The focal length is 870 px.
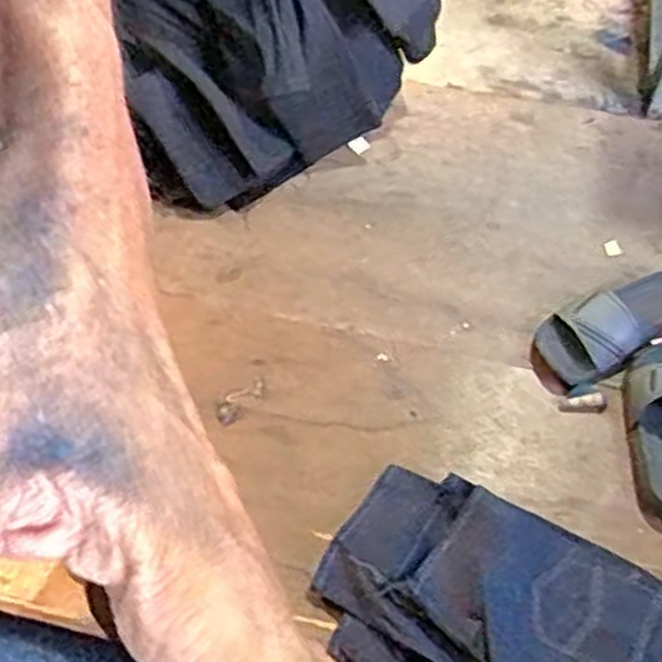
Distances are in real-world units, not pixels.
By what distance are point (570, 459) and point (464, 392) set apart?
18.1cm

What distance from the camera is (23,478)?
0.491 ft

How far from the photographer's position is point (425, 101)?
68.65 inches

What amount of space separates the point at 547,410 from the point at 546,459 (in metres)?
0.09

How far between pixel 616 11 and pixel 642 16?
14.3cm

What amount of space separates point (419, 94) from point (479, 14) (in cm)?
40.2

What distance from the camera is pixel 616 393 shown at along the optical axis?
127.7 centimetres

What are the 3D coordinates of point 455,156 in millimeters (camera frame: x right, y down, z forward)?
(232, -324, 1610)

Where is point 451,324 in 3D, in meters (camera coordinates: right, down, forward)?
(0.190, -0.010, 1.361)

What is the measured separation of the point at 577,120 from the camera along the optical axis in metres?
1.65

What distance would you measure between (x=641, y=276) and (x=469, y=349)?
0.34 metres

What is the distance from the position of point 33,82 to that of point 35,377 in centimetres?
7.2

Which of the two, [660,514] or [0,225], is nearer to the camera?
[0,225]

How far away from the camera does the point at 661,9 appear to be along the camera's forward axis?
2050 millimetres

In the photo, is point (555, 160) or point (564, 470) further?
point (555, 160)

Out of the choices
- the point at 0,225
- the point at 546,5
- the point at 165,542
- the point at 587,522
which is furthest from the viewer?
the point at 546,5

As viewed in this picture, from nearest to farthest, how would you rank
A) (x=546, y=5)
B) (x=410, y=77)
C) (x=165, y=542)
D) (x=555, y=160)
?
(x=165, y=542), (x=555, y=160), (x=410, y=77), (x=546, y=5)

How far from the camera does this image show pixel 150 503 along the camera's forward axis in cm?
15.1

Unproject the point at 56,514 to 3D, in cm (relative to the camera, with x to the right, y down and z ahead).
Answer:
(-4.8, 3.2, 15.3)

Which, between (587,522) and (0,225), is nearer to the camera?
(0,225)

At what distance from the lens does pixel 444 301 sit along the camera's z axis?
138.6cm

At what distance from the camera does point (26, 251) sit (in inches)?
6.64

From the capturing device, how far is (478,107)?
67.76 inches
